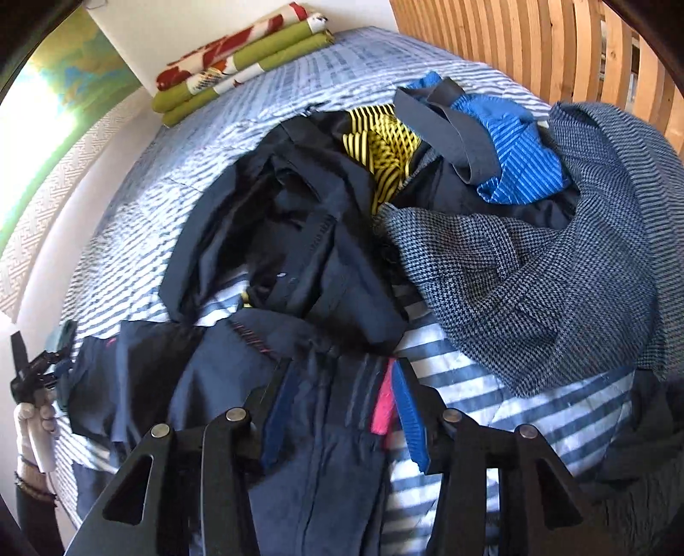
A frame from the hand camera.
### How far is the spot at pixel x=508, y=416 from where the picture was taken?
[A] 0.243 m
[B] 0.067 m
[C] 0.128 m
C

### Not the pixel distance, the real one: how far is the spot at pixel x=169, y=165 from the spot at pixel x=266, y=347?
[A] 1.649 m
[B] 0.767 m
B

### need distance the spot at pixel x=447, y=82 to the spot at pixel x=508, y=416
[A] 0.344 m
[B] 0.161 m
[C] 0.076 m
A

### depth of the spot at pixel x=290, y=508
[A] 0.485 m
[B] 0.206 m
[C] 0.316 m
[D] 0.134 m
D

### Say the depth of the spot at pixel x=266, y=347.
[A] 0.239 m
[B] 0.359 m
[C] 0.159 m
C

